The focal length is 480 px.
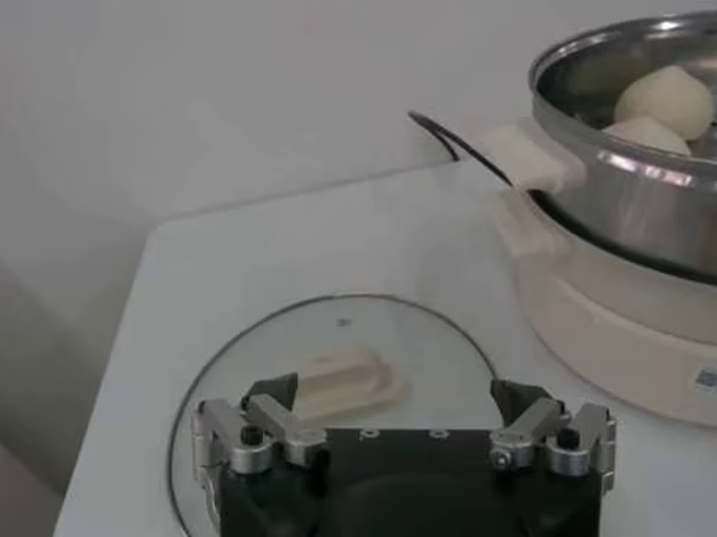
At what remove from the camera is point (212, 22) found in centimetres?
53.8

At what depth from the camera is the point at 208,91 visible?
580 mm

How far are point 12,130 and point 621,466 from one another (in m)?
0.707

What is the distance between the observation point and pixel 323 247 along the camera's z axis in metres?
0.573

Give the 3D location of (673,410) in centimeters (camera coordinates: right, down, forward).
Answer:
(23.1, 10.4, 34.2)

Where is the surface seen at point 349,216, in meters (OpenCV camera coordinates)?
(-0.011, -0.066, 0.615)

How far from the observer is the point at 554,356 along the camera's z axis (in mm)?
415

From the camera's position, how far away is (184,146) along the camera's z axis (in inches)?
24.18

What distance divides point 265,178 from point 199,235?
116 millimetres

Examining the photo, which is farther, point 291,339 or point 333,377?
point 291,339

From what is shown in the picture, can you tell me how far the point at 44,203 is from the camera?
0.624m

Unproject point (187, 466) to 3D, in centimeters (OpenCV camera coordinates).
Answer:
(-13.5, 15.6, 38.0)

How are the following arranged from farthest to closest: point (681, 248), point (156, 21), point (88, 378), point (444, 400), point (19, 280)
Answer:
point (88, 378) → point (19, 280) → point (156, 21) → point (444, 400) → point (681, 248)

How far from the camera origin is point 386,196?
0.641 meters

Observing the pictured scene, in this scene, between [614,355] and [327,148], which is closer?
[614,355]

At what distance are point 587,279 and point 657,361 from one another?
0.073 m

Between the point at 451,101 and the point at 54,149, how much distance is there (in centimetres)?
50.2

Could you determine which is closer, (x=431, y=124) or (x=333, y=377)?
(x=333, y=377)

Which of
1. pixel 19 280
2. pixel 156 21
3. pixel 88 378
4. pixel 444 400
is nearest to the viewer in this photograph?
pixel 444 400

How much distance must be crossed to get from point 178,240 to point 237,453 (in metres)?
0.525

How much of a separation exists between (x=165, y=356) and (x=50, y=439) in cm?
59.3

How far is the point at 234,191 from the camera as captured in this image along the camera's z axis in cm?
66.1

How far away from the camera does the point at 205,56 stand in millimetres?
557
